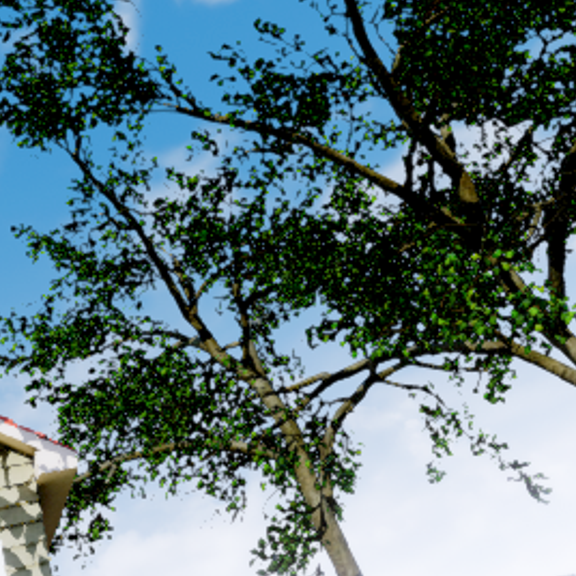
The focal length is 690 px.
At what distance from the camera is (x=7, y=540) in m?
8.29

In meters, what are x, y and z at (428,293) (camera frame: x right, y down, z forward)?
(2.86, 0.02, 14.77)

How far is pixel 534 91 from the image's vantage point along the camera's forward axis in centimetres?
1503

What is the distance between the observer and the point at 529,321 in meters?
12.1

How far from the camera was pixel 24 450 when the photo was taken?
8.92 meters

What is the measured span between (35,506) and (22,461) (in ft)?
2.01

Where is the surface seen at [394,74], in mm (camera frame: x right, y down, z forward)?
(2736, -5742, 18049)

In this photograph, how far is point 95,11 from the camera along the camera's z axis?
15.1 meters

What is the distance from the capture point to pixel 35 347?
3205 centimetres

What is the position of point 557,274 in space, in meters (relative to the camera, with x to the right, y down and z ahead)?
(6.26, -0.45, 16.90)

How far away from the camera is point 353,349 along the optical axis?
13695 mm

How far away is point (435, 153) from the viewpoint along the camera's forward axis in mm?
18522

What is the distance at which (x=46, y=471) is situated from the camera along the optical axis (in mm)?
8674

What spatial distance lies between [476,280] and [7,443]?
376 inches
